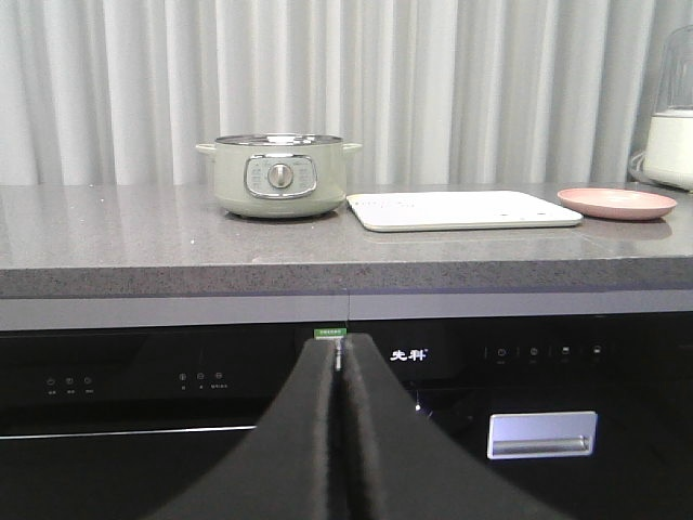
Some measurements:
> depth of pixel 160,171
1317 mm
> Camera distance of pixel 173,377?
703 mm
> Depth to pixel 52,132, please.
1290 mm
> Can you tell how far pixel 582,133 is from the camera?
1333 mm
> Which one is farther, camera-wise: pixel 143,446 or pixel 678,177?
pixel 678,177
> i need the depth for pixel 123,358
720 mm
